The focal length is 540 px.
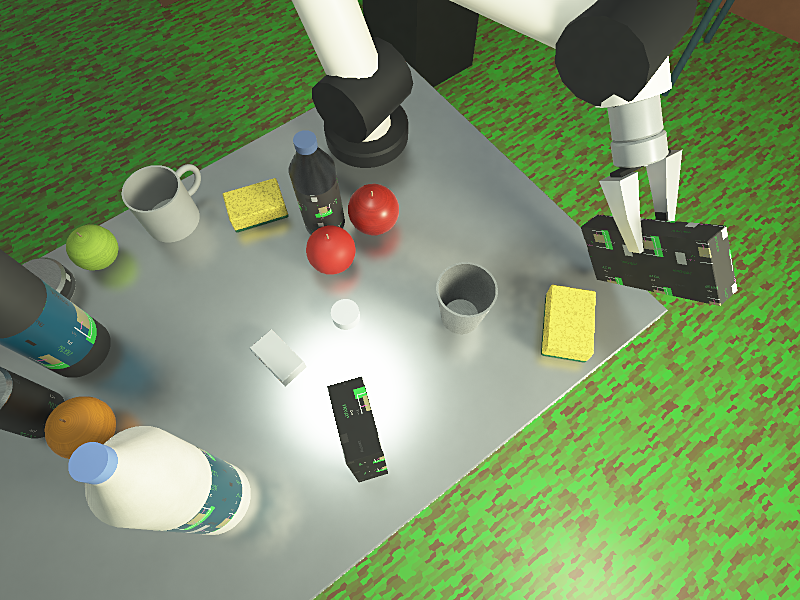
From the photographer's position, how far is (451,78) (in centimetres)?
220.8

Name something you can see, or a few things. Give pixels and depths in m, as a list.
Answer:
- cap (345, 314): 0.784 m

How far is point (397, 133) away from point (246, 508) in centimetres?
61.5

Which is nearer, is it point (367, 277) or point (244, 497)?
point (244, 497)

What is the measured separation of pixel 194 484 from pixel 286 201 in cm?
50.7

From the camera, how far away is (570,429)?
160.7 centimetres

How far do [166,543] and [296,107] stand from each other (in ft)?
5.99

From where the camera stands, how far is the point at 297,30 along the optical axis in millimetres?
2336

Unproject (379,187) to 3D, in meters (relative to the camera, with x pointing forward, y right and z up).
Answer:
(0.818, -0.031, 0.170)

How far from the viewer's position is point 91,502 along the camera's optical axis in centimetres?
46.1

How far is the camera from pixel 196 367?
0.77 m

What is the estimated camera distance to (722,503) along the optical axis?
1516 mm

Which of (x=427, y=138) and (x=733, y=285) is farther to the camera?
(x=427, y=138)

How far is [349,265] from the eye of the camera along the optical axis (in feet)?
2.66

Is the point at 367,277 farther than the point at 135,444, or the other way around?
the point at 367,277

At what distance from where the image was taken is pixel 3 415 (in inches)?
25.26

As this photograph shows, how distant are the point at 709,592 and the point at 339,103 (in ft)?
5.00

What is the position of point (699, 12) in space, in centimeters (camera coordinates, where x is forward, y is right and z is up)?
(235.8, 130.4, 125.2)
